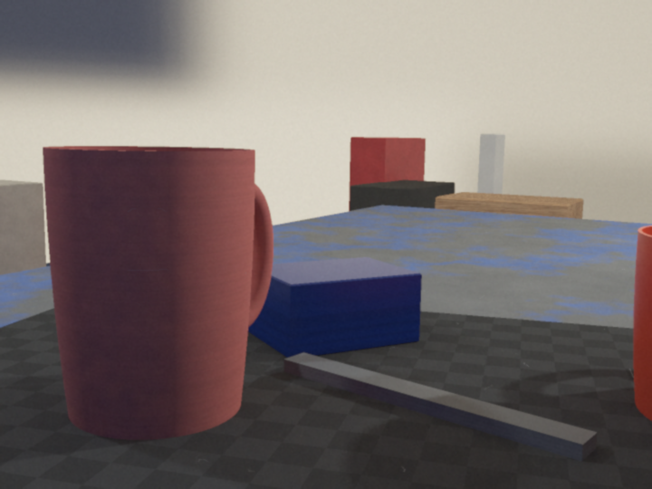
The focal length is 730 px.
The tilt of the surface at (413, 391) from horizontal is 2 deg.
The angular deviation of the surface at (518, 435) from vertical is 0 deg.
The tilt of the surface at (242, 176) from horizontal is 90 deg.
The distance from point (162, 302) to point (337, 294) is 129 millimetres.
